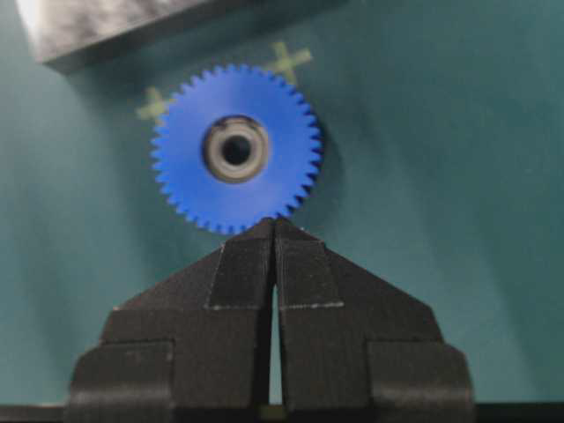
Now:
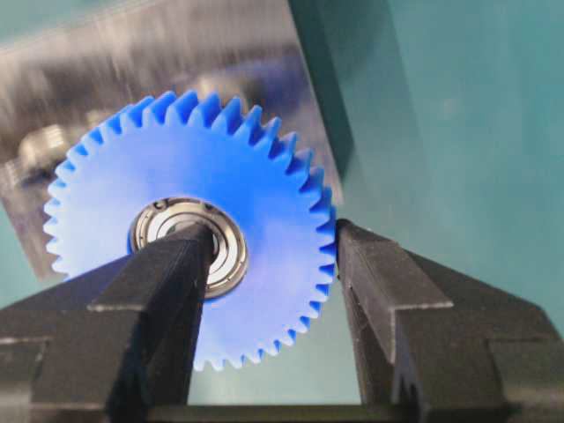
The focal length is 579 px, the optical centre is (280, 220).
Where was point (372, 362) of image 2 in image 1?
on the gripper
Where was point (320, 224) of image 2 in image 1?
moved
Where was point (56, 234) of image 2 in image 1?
moved
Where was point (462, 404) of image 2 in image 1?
on the gripper
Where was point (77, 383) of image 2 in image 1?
on the gripper
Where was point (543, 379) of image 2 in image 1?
on the gripper
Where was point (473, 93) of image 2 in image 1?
out of view
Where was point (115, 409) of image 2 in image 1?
on the gripper
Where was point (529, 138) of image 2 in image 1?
out of view
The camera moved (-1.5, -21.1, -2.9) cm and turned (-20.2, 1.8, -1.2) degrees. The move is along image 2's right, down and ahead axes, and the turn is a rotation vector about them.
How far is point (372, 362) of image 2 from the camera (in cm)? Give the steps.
In image 1: it moves with the camera, so can't triangulate
Estimated depth ≈ 12.4 cm
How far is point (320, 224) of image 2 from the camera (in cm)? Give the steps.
In image 1: it moved, so can't triangulate
Estimated depth ≈ 15.0 cm
